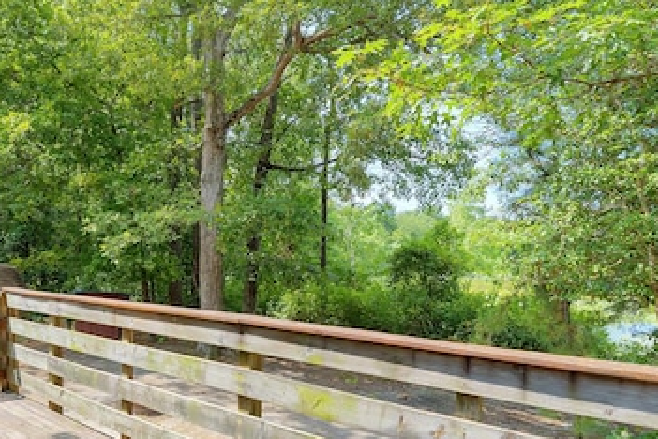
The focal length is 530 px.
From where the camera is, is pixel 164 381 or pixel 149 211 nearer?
pixel 164 381

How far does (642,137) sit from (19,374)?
5.32 m

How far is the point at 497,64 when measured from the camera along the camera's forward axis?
3.55 metres

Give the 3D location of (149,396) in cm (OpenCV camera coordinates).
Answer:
(-95, 92, 268)

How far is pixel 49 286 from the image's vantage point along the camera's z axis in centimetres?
1085

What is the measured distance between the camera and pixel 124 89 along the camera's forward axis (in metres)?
9.43

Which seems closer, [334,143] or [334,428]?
[334,428]

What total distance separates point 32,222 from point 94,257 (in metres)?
1.76

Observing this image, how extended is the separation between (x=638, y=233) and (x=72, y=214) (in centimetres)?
944

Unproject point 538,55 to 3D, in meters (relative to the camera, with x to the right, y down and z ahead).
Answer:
(1.31, -1.05, 3.52)

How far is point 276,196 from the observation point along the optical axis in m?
8.50

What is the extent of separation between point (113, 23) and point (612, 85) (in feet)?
19.7

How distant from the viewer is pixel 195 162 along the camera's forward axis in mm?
9894

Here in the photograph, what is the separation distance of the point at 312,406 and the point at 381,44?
100 inches

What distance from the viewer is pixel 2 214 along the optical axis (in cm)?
1045

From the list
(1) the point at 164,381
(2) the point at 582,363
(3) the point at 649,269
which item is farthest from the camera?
(1) the point at 164,381

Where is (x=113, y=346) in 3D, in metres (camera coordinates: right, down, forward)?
(-1.24, 0.72, 2.91)

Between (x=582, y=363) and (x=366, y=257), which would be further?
(x=366, y=257)

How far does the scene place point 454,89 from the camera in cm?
370

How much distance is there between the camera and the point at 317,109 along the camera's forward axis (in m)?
10.0

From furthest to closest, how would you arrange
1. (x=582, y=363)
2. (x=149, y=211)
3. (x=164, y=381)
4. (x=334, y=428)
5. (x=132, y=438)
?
1. (x=149, y=211)
2. (x=164, y=381)
3. (x=334, y=428)
4. (x=132, y=438)
5. (x=582, y=363)

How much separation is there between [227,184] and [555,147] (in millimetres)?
6692

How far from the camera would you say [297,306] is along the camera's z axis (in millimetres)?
10248
